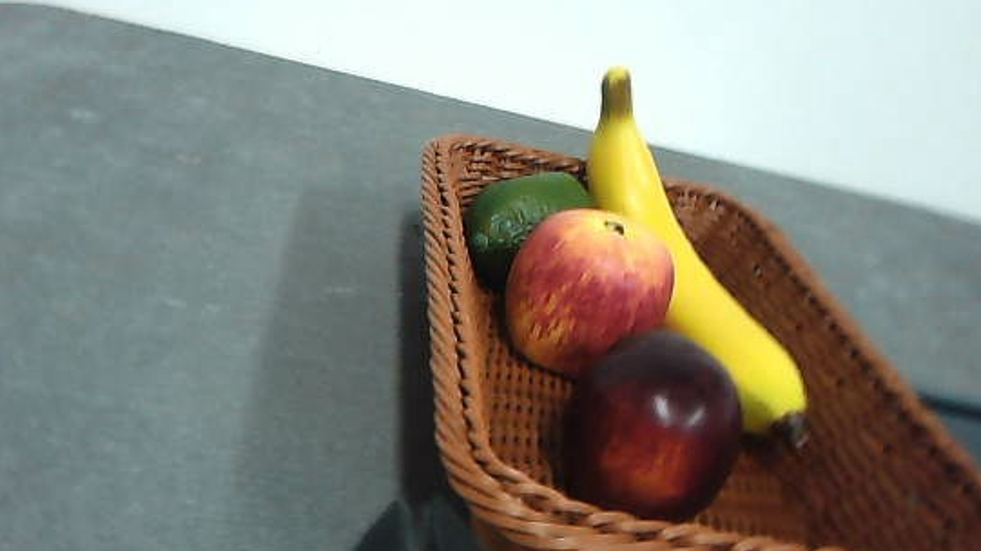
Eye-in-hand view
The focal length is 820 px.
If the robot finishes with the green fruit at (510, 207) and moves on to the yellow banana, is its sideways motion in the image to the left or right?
Right
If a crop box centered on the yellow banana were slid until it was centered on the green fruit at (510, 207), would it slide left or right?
Left
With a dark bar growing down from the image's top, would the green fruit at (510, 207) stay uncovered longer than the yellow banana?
No
